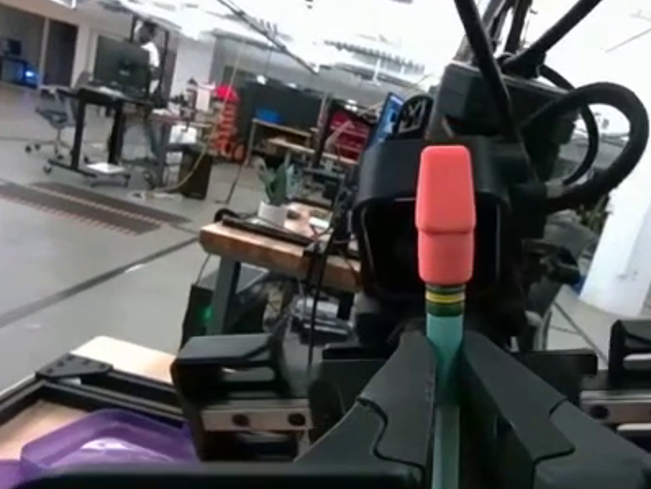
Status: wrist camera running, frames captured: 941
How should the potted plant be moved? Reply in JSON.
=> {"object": "potted plant", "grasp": "hold the pot, not the leaves", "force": "gentle but secure", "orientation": "keep upright"}
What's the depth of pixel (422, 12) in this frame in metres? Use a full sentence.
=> By my estimate, pixel (422, 12) is 4.9 m from the camera.
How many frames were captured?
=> The wrist camera has captured 941 frames.
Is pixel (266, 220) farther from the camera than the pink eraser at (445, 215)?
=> yes
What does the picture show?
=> A black gripper holds a green pencil with a pink cap eraser in a workshop-like room with desks, equipment and a potted plant in the background.
